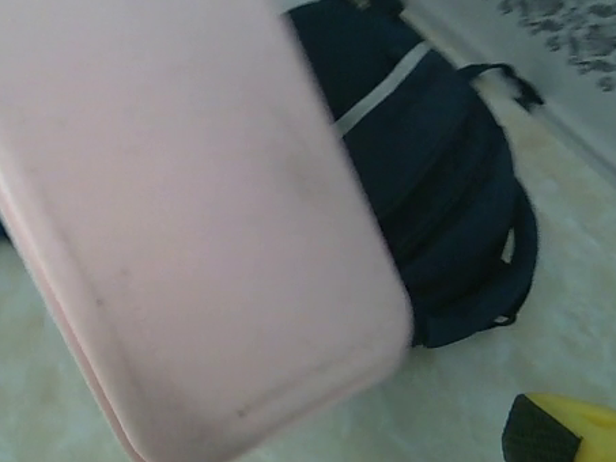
Right or left: which direction should I push the pink case seen at (138, 113) to close its gap with the photo's centre line?
Answer: right
If arms enter from the left and right edges of the photo and the nearer arm always does the grasp, should the left arm take the bag seen at (427, 147)?
Answer: no
